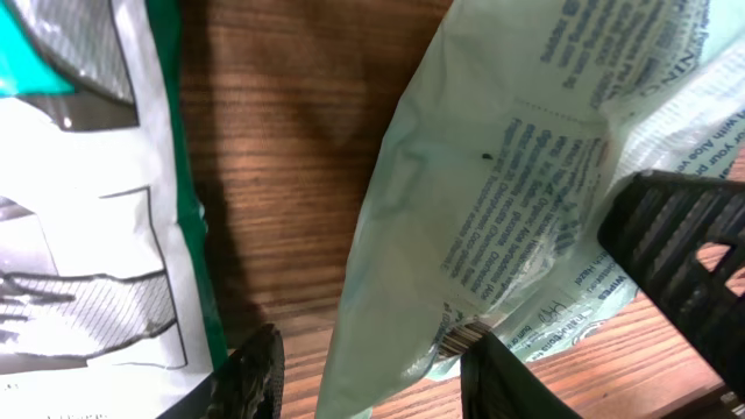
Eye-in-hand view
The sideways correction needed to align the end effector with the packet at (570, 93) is 34 mm right.
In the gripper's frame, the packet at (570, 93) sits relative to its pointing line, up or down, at 62 mm up.
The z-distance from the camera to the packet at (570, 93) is 63 mm.
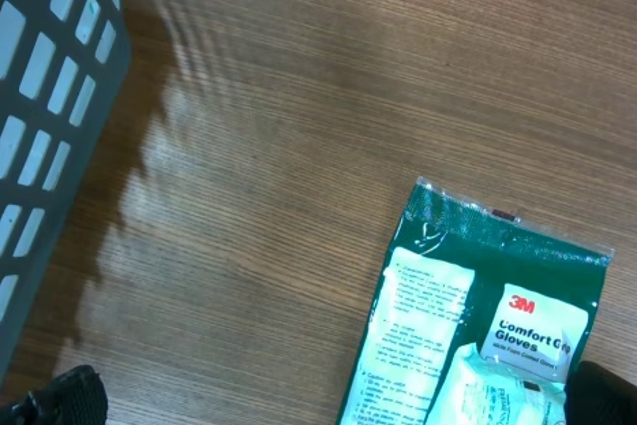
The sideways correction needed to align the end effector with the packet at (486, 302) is 92 mm right.
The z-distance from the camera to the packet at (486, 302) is 272 mm.
